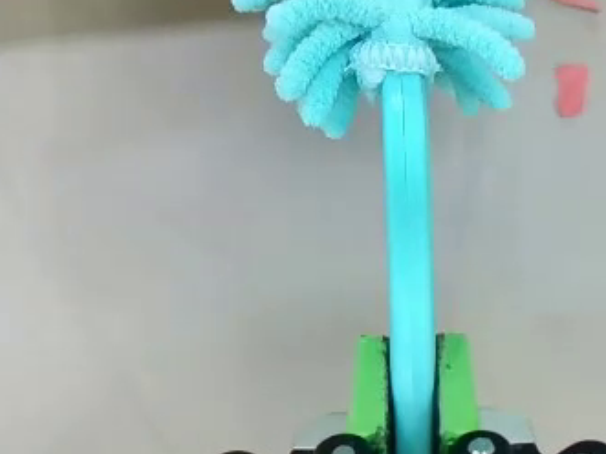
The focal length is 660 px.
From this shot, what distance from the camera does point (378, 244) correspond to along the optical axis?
427 mm

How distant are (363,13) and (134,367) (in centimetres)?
37.1

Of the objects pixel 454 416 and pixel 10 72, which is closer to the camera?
pixel 454 416

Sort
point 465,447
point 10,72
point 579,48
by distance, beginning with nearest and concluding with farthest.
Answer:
point 465,447, point 579,48, point 10,72

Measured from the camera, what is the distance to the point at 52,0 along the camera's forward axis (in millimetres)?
443

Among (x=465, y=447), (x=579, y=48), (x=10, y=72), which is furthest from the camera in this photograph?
(x=10, y=72)

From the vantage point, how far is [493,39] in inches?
5.05

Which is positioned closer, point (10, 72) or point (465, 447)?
point (465, 447)

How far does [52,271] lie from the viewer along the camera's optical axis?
447 millimetres

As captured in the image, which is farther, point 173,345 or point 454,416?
point 173,345

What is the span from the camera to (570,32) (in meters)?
0.41

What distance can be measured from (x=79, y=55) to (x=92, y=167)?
0.264 ft

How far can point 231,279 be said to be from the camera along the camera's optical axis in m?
0.44

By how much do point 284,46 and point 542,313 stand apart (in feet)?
1.12

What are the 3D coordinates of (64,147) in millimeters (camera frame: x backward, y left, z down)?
(-444, 169, -54)

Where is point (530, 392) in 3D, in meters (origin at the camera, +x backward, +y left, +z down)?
(-0.421, -0.152, 0.115)

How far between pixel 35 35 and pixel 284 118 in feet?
0.65

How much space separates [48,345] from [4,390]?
0.06 meters

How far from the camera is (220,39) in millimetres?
433

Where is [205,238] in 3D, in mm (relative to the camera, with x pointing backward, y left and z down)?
(-437, 65, 8)

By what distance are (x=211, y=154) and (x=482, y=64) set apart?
0.32m

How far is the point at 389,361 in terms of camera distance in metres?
0.13

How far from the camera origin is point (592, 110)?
412 mm
